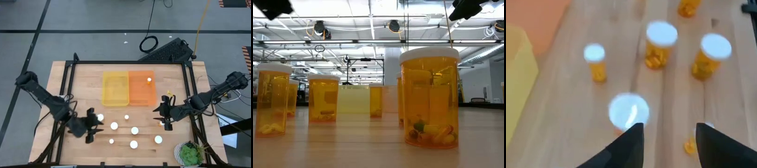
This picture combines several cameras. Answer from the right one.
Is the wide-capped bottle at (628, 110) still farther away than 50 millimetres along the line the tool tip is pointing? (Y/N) Y
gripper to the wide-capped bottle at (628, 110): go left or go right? Confirmed: left.
